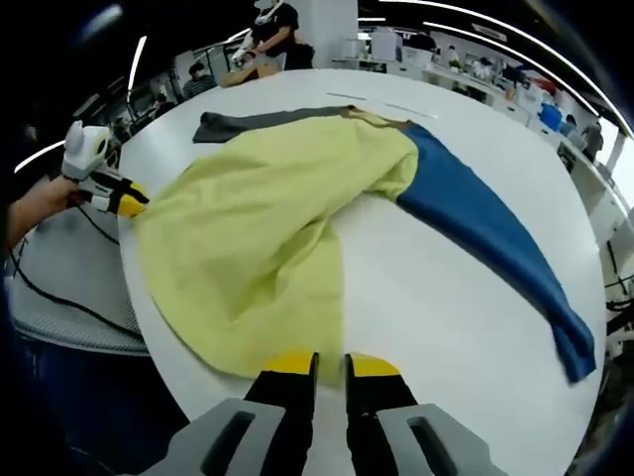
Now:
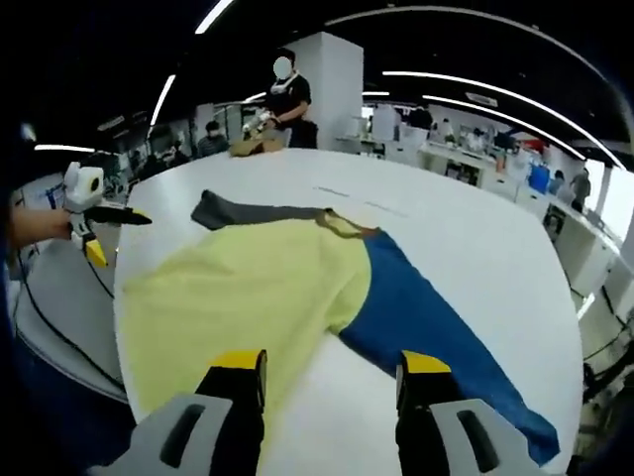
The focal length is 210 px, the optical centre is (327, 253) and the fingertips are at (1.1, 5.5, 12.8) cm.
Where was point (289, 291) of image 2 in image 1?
[334, 166]
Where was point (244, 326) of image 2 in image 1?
[285, 207]
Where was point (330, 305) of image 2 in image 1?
[382, 176]
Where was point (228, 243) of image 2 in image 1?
[250, 142]
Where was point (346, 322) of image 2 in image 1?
[401, 189]
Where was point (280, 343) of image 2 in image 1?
[333, 210]
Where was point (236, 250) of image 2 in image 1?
[262, 146]
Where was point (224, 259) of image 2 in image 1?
[250, 155]
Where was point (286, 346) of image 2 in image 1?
[341, 212]
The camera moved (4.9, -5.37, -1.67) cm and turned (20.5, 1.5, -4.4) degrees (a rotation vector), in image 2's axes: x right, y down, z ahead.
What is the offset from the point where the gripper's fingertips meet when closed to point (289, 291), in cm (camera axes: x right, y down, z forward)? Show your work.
Match in image 1: (334, 166)
Lens distortion: too large to triangulate
Depth by eye ≈ 23.5 cm
Right of the camera = (x − centre x) × depth / focal length = (289 − 327) × 23.5 / 210 = -4.3 cm
Down from the camera = (y − centre y) × depth / focal length = (291 − 253) × 23.5 / 210 = 4.3 cm
Offset = (right, down, depth) − fingertips = (-4.3, 4.3, 23.5) − (1.1, 5.5, 12.8) = (-5.4, -1.2, 10.7) cm
Is that point where the fingertips would close? no
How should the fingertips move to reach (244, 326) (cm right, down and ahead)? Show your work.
Match in image 1: (285, 207)
Lens distortion: too large to triangulate
Depth by eye ≈ 19.3 cm
Right of the camera ≈ -8.4 cm
Down from the camera ≈ 7.4 cm
Offset = (right, down, depth) − fingertips = (-8.4, 7.4, 19.3) − (1.1, 5.5, 12.8) = (-9.5, 1.9, 6.5) cm
Is that point where the fingertips would close? no
